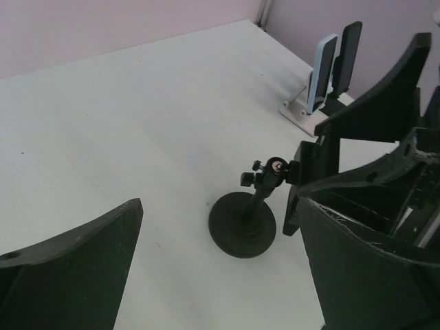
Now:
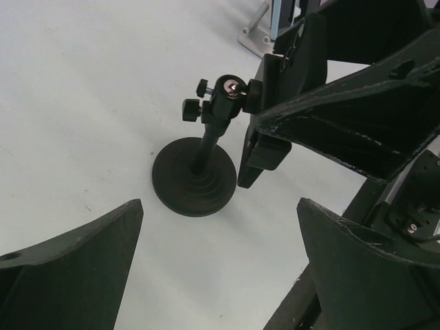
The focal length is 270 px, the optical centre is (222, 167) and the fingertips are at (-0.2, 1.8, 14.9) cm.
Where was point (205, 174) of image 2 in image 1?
[251, 223]
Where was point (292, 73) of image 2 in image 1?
[318, 162]
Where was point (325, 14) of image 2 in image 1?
[340, 123]
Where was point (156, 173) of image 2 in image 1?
[211, 219]
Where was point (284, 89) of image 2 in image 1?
[314, 170]
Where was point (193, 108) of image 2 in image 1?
[249, 178]
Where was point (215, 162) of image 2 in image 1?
[259, 215]
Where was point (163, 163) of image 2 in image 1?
[218, 212]
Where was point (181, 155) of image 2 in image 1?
[232, 207]
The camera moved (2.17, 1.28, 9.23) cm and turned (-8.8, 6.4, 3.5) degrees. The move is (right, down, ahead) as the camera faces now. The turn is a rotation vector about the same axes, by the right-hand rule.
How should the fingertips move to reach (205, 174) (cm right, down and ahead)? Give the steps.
In image 1: (251, 223)
Lens distortion: small
With the camera's turn undone = (251, 223) rotated by (8.8, -6.4, -3.5) degrees = (222, 180)
Parallax in x = 222 - 205 = 17 px
Pixels from centre = 222 - 222 = 0 px
Depth = (focal length × move right - pixels from centre × move ahead) / parallax = (270 × 2.17 - 0 × 9.23) / 17 = (585.9 - 0) / 17 = 585.9 / 17 = 34.5 cm
Right of the camera = (x - centre x) × depth / focal length = (205 - 222) × 34.5 / 270 = -2.2 cm
Down from the camera = (y - centre y) × depth / focal length = (174 - 167) × 34.5 / 270 = 0.9 cm
From the fingertips = (right, down, depth) - fingertips = (-2.2, 0.9, 34.5) - (-0.2, 1.8, 14.9) = (-2.0, -0.9, 19.6) cm
Would closing now pinch that exact spot? no
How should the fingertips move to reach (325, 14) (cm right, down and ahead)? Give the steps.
In image 1: (340, 123)
Lens distortion: small
With the camera's turn undone = (340, 123) rotated by (8.8, -6.4, -3.5) degrees = (305, 75)
Parallax in y = 75 - 14 = 61 px
Pixels from centre = 75 - 167 = -92 px
Depth = (focal length × move down - pixels from centre × move ahead) / parallax = (270 × 1.28 - (-92) × 9.23) / 61 = (345.6 - (-849.16)) / 61 = 1194.76 / 61 = 19.6 cm
Right of the camera ≈ 7.6 cm
Down from the camera ≈ -11.2 cm
From the fingertips = (right, down, depth) - fingertips = (7.6, -11.2, 19.6) - (-0.2, 1.8, 14.9) = (7.8, -13.0, 4.7) cm
Would closing now pinch that exact spot? no
